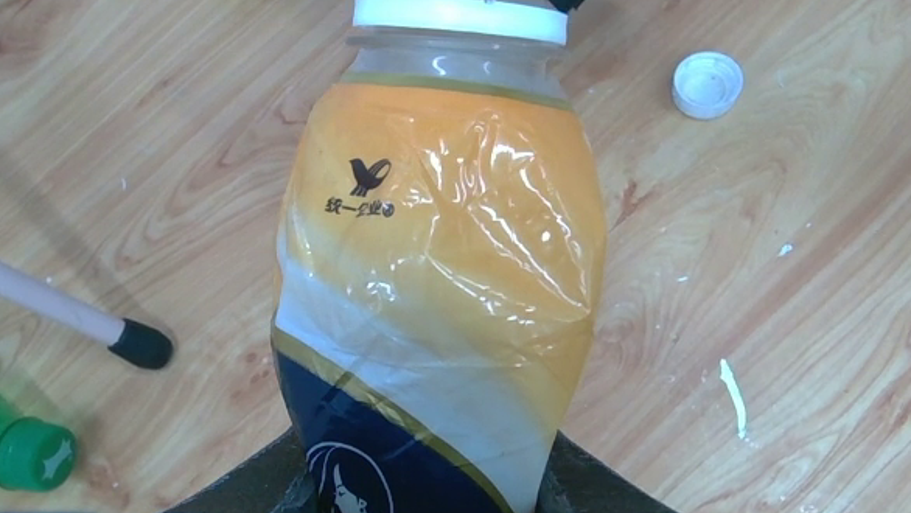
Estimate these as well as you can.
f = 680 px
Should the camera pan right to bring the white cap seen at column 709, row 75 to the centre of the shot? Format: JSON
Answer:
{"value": "yes"}
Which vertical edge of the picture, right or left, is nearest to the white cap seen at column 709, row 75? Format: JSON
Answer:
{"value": "right"}
